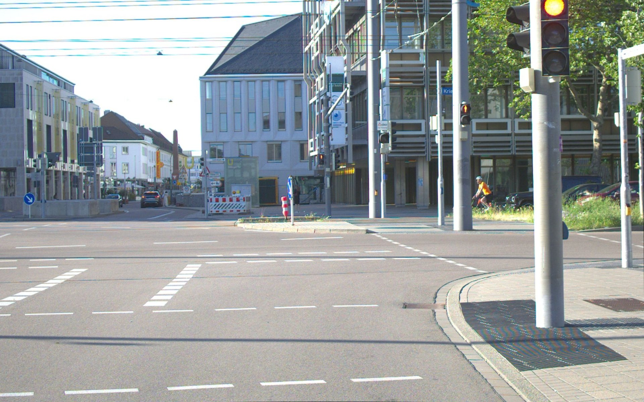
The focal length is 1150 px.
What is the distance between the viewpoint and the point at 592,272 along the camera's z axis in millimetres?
18062

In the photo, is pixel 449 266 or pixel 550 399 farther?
pixel 449 266

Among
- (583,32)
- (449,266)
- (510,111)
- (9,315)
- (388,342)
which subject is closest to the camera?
(388,342)

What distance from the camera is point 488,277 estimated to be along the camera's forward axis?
17.6 metres

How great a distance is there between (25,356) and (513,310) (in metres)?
5.81

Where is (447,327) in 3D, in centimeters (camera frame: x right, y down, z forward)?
(131, 133, 1175)

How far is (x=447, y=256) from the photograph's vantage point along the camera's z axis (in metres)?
22.0

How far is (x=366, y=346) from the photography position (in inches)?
408

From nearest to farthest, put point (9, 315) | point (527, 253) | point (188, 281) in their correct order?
point (9, 315) → point (188, 281) → point (527, 253)

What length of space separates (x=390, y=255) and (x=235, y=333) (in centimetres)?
1132

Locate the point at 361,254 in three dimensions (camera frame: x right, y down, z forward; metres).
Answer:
(0.81, 1.12, 22.49)

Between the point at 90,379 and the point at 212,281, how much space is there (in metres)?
8.47

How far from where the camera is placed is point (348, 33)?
227 feet

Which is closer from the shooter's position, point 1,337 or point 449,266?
point 1,337

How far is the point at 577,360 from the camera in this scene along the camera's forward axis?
9.43 meters

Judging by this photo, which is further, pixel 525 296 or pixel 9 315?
pixel 525 296

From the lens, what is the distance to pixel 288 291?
1539 cm

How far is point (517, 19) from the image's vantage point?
5793cm

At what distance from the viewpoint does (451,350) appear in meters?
10.1

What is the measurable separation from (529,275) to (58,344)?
940cm

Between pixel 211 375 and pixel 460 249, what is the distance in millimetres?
15215

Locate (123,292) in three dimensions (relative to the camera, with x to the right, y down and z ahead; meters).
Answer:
(-2.63, 1.27, 15.41)

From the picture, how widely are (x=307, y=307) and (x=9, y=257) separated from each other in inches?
426
